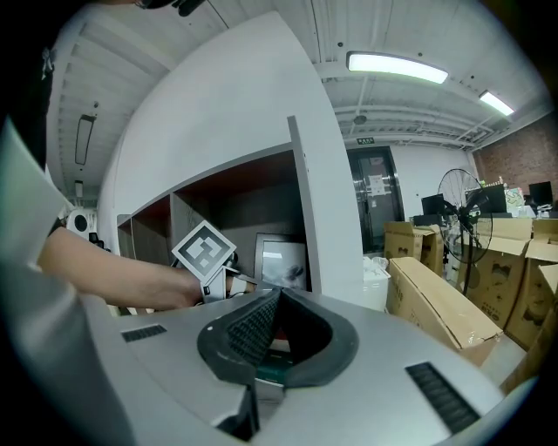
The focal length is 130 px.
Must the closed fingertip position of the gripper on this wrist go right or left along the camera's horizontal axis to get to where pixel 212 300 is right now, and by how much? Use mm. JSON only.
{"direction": "left", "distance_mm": 75}

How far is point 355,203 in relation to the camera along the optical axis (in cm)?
25.1

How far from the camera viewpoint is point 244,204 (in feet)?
1.044

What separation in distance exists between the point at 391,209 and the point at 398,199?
29.1cm

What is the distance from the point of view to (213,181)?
0.702ft

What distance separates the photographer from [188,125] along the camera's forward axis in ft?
1.262

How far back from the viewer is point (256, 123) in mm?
306

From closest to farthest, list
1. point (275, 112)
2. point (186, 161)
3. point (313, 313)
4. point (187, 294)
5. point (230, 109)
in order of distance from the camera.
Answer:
point (313, 313) → point (187, 294) → point (275, 112) → point (230, 109) → point (186, 161)

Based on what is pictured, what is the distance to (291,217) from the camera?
0.286 metres

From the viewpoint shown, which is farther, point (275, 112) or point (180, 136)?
point (180, 136)

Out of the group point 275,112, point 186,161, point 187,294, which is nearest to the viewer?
point 187,294

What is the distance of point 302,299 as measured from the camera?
8.6cm

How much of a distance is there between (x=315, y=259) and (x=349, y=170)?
21.6cm

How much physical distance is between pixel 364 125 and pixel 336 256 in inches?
117.84

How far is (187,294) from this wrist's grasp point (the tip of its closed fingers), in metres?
0.133

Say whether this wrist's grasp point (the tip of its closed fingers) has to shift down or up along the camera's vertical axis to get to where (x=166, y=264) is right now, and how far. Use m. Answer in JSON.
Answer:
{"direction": "down", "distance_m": 0.111}

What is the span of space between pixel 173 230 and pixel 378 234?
11.046 ft

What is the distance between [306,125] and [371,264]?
0.830 m

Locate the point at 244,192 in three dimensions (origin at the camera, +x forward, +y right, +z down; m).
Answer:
(0.316, -0.088, -0.075)

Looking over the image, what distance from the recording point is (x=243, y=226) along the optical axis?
1.052ft

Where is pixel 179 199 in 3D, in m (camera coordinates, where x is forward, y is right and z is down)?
(0.230, -0.208, -0.050)

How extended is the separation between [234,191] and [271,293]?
25.4cm

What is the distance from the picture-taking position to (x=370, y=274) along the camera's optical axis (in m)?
0.642

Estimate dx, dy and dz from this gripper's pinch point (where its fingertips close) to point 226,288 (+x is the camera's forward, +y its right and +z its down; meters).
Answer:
(0.051, -0.065, 0.034)

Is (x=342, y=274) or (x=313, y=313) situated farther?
(x=342, y=274)

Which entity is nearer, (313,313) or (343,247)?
(313,313)

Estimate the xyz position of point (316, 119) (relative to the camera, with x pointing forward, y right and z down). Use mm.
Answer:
(265, 89, -251)
